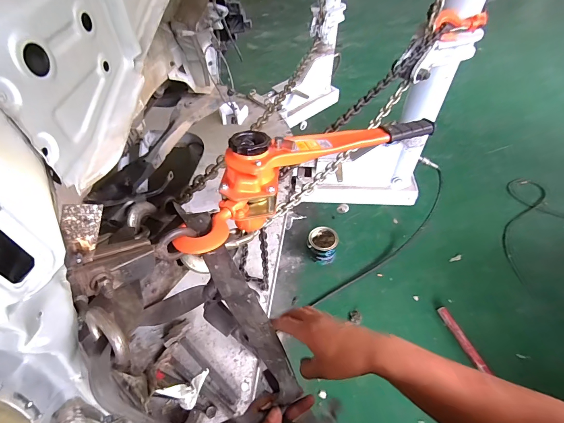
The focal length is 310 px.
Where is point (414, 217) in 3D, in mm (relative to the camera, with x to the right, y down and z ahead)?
(774, 46, 1934)

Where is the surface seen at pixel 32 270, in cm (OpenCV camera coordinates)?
(-23.3, 5.5, 26.9)

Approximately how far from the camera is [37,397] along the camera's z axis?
0.37 m

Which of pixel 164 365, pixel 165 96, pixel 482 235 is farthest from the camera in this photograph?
pixel 482 235

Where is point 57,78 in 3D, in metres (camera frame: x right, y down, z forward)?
(-0.225, -0.132, 0.301)

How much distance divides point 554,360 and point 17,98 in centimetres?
202.7

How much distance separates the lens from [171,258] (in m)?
0.49

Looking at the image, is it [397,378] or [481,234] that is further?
[481,234]

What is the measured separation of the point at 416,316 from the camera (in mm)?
1642

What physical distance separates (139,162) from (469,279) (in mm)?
1718

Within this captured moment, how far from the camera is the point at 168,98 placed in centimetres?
124.2

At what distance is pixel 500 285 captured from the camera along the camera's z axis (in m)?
1.72

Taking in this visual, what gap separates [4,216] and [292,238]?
1.70 meters

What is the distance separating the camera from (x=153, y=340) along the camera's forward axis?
3.301 feet

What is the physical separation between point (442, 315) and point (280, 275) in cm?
81.7

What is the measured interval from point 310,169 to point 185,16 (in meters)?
0.88

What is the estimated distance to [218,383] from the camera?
90.2 cm

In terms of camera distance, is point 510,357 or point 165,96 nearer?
point 165,96

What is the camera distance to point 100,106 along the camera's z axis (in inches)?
14.67

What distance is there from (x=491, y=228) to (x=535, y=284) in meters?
0.37

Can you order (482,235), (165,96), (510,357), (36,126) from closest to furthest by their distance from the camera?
(36,126)
(165,96)
(510,357)
(482,235)

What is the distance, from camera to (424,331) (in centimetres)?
162.2

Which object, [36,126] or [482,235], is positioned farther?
[482,235]
